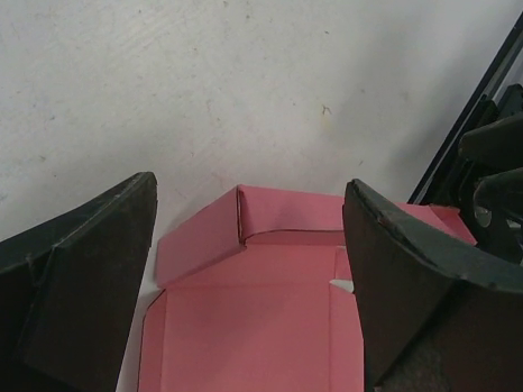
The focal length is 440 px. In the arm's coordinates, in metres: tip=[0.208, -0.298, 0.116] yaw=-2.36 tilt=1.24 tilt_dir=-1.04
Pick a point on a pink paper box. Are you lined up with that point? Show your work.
Pink paper box: at (250, 321)
Going straight down, the gripper lands at: (141, 210)
Gap right in the image ≈ 0.070 m
Gap up in the image ≈ -0.058 m
Image right, in the arm's axes = (cos(yaw), sin(yaw)) = (cos(-2.36), sin(-2.36)) = (-0.710, -0.704)
Image up, in the arm's axes = (-sin(yaw), cos(yaw)) = (0.704, -0.710)
Move = gap right · image right + gap up · image up = 0.070 · (-0.710, -0.704) + (-0.058) · (0.704, -0.710) = (-0.091, -0.008) m
New position = tip + move = (0.208, -0.298) + (-0.091, -0.008) = (0.117, -0.306) m
Distance to move = √((-0.091)² + (-0.008)²) = 0.091 m
Lined up (within 0.02 m)? 0.091 ≥ 0.02, so no
